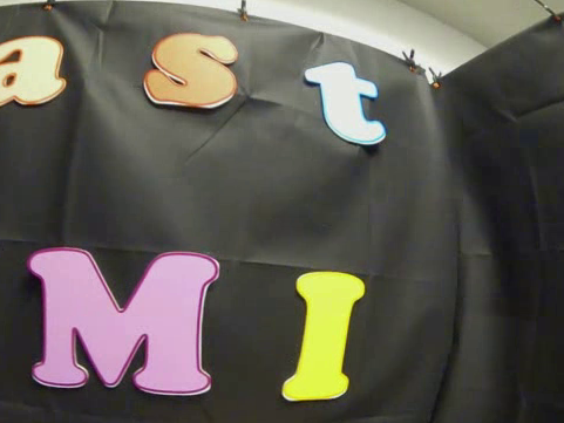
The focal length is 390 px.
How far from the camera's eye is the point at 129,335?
2.045 ft

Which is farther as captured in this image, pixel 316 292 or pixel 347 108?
pixel 347 108

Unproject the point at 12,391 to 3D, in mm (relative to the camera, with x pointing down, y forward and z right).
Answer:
(400, 525, -532)

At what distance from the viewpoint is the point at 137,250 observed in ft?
2.18

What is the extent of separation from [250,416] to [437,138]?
0.96 meters

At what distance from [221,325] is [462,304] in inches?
26.29

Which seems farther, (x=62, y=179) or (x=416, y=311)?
(x=416, y=311)

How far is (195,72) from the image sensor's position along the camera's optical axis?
2.618 ft

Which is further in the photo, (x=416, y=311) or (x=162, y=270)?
(x=416, y=311)

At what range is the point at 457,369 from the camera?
86.6 centimetres

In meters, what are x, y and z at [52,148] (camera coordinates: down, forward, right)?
(-0.169, 0.646, -0.440)

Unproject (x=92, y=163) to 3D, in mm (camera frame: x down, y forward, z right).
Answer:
(-121, 660, -355)

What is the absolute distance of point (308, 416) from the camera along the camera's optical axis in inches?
28.74

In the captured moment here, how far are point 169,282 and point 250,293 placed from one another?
163 mm

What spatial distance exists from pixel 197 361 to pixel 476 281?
2.517 feet

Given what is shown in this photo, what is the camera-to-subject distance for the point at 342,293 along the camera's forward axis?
79.5cm

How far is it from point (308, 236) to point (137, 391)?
0.51 meters

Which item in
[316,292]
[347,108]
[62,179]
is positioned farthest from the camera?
[347,108]

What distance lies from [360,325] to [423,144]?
1.886 feet

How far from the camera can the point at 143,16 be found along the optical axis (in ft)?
2.59

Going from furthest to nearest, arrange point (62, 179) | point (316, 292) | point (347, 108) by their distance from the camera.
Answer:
point (347, 108), point (316, 292), point (62, 179)

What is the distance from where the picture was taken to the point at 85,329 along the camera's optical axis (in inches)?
23.51

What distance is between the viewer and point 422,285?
0.89 metres
